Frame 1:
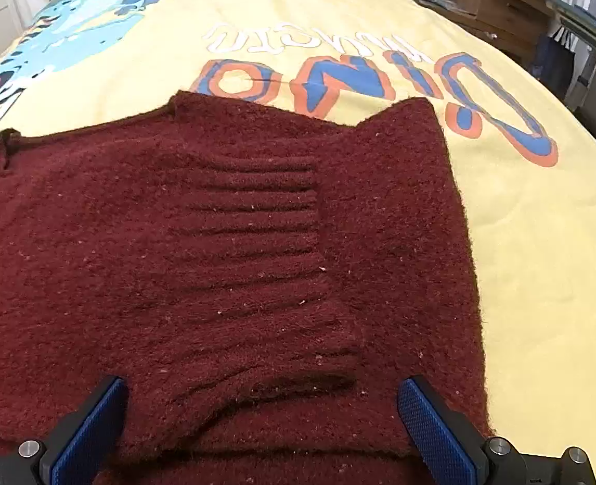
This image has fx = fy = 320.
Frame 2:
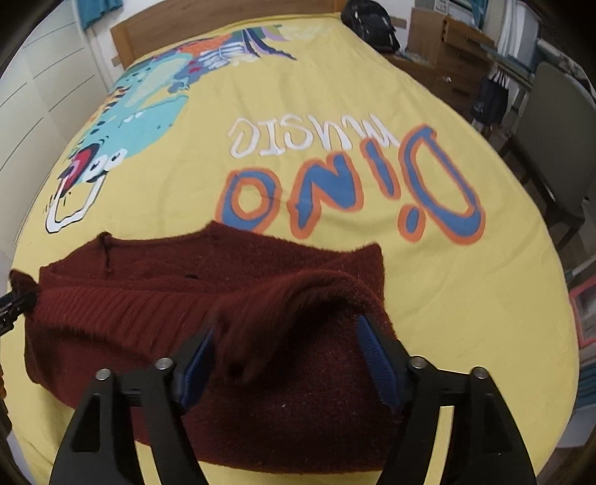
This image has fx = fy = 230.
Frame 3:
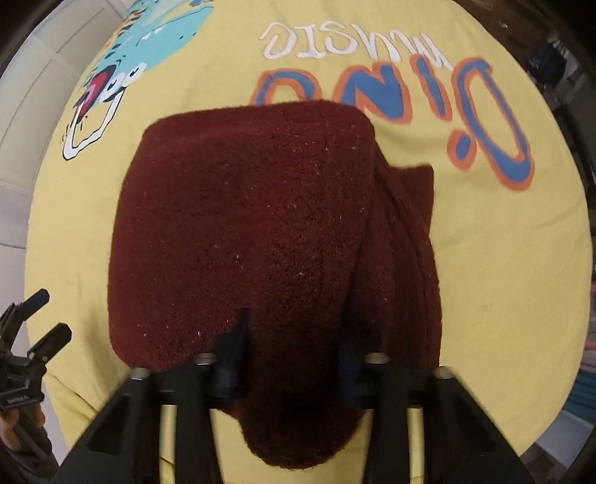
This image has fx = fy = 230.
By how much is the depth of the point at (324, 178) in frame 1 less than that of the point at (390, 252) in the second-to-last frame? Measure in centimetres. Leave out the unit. 6.5
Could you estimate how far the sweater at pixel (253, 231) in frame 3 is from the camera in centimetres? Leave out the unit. 11.7
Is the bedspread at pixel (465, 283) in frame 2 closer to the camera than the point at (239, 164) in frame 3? Nope.
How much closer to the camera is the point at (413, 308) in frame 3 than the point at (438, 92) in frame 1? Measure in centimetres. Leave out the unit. 12.9
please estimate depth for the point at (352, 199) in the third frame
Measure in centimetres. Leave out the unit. 10.8
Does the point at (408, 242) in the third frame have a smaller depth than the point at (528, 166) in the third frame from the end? Yep.
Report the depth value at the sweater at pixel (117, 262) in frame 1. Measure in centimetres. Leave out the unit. 11.4
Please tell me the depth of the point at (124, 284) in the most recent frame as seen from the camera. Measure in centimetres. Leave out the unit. 13.9
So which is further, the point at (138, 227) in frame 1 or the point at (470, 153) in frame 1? point at (470, 153) in frame 1
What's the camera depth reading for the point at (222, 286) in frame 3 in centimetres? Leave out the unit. 12.2
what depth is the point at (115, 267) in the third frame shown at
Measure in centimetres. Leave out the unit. 14.5
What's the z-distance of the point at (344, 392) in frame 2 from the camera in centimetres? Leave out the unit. 12.5
